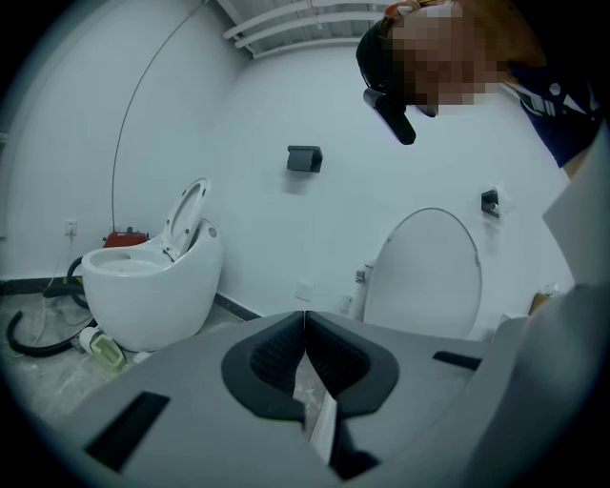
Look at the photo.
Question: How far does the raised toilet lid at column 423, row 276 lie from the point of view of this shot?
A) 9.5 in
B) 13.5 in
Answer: B

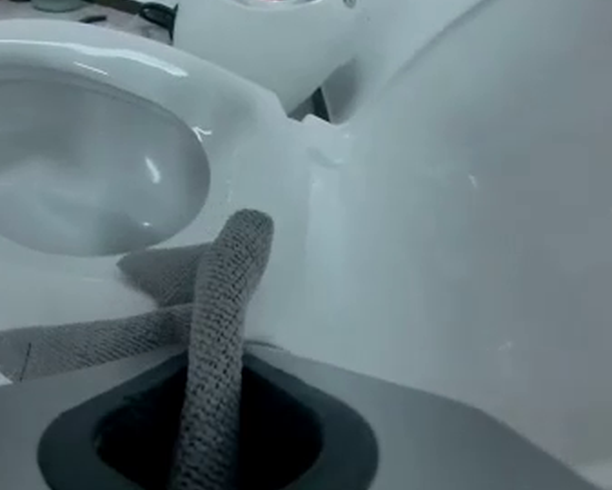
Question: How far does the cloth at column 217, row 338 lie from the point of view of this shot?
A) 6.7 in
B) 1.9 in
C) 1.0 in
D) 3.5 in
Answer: D

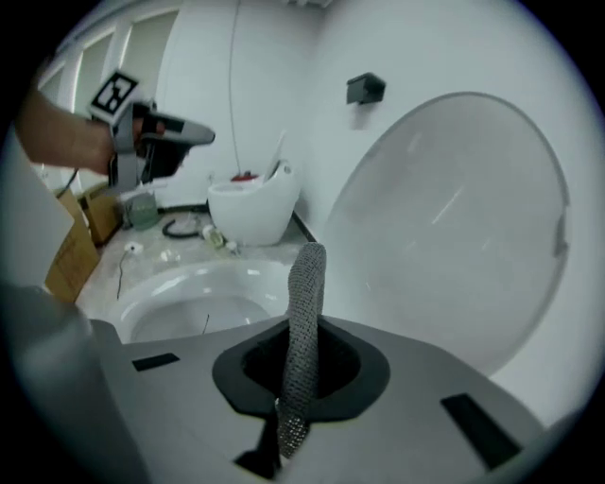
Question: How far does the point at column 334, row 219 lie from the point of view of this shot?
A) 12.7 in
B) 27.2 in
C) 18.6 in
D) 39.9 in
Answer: A

